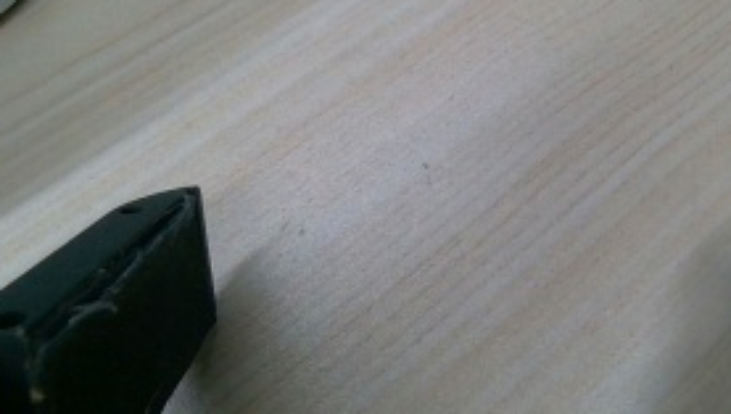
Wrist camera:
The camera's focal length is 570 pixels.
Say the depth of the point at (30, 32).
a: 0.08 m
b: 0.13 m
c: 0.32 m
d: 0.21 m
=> b: 0.13 m
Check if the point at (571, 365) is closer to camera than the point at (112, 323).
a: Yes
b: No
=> b: No
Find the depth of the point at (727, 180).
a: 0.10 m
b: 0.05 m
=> a: 0.10 m
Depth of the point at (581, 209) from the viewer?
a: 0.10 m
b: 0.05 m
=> a: 0.10 m
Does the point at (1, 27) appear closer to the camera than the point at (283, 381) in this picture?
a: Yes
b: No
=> b: No
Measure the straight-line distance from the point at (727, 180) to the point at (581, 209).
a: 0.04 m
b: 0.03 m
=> b: 0.03 m
